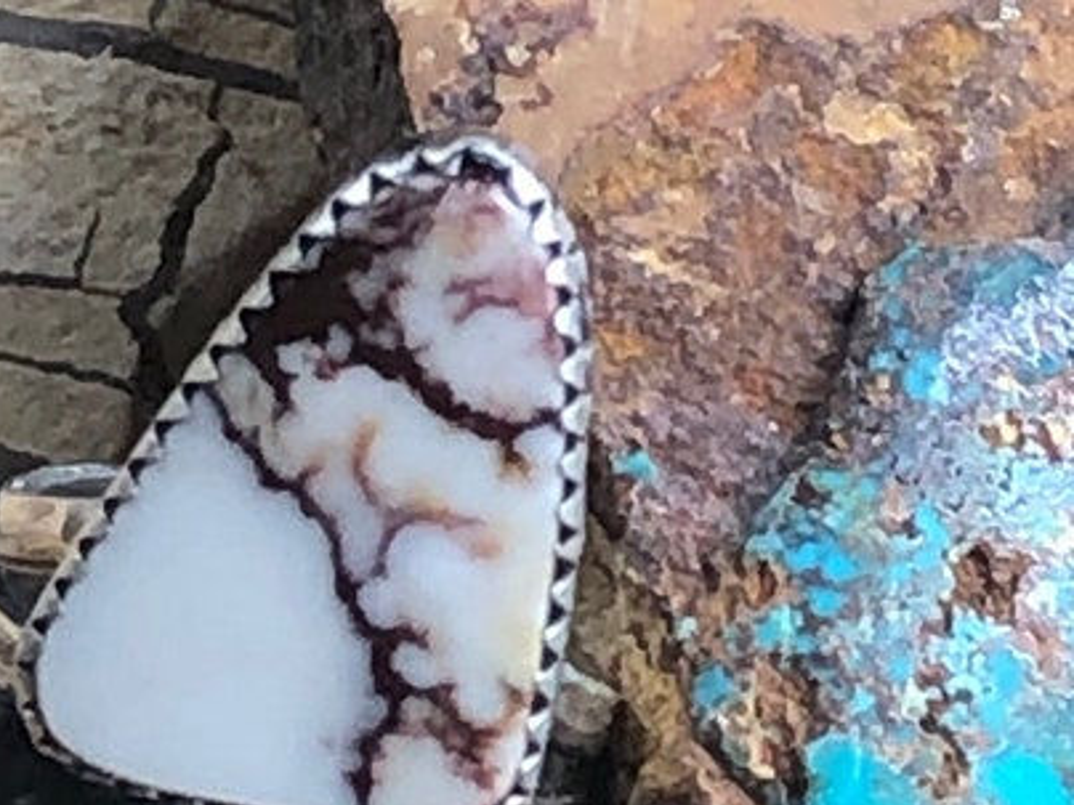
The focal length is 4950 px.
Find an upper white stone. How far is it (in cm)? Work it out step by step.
Position in the image: (341, 535)
Endpoints: (203, 795), (517, 200)
Span in the image = √((517 - 203)² + (795 - 200)²) = 673 px
True span ≈ 2.0 cm
Distance = focal length × true span / span in the image = 4950 × 2.0 / 673 = 14.7 cm
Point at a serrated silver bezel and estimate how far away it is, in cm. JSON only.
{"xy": [208, 375], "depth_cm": 14.8}
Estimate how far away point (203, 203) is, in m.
0.170
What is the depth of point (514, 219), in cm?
14.3
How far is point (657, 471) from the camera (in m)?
0.150
